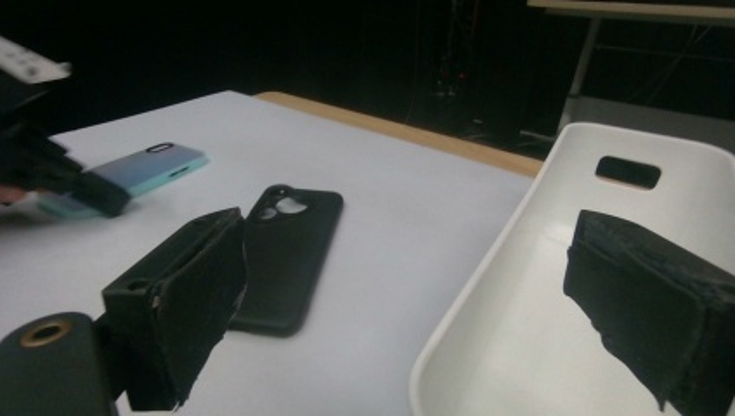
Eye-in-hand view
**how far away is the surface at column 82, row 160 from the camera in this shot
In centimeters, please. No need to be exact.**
The depth is 43 cm.

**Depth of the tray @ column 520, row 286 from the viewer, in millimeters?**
The depth is 265 mm.

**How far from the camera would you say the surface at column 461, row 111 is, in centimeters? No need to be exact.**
207 cm.

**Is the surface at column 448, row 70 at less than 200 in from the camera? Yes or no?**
yes

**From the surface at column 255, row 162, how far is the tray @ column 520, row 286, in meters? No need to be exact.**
I get 0.31 m.

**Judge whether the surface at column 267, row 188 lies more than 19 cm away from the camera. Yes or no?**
yes

